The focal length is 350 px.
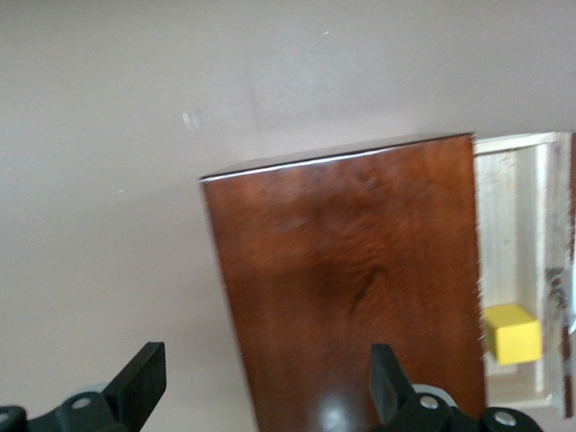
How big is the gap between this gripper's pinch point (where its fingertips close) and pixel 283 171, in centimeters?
19.5

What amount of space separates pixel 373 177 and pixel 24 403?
2.491ft

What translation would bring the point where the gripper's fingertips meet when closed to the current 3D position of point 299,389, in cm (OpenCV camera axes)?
(2.0, 12.2, 21.4)

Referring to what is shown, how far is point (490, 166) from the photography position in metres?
0.464

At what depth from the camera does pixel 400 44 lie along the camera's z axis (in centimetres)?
48.4

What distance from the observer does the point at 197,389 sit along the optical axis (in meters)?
0.623

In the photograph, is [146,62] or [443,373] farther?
[146,62]

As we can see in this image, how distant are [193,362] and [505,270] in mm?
519

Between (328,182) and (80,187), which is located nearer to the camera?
(328,182)

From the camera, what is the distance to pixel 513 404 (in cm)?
43.6

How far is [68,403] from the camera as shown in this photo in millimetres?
105

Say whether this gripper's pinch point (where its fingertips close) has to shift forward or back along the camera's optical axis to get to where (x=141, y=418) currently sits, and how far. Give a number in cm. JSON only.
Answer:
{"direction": "back", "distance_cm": 3.5}

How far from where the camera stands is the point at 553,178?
381mm

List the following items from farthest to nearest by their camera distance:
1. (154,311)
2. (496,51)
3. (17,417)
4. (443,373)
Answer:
(154,311), (496,51), (443,373), (17,417)

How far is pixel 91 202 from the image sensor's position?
556 millimetres

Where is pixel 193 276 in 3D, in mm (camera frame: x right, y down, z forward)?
(-162, 94, 576)

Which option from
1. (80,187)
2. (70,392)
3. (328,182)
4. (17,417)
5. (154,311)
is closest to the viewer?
(17,417)

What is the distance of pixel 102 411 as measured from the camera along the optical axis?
0.103m

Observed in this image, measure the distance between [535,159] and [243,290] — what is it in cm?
35.7

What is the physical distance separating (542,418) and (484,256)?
0.362 meters

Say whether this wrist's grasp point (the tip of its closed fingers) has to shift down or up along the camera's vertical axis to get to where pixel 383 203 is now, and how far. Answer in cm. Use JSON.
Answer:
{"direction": "up", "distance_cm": 7.7}

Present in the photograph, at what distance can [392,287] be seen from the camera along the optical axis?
0.347m

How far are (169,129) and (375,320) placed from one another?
39.8 centimetres

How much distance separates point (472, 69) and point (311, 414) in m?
0.497

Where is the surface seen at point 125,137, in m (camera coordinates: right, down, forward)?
(-0.252, -0.126, 0.530)

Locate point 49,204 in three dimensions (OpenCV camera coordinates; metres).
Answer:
(-0.392, -0.025, 0.560)

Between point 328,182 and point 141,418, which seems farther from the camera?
point 328,182
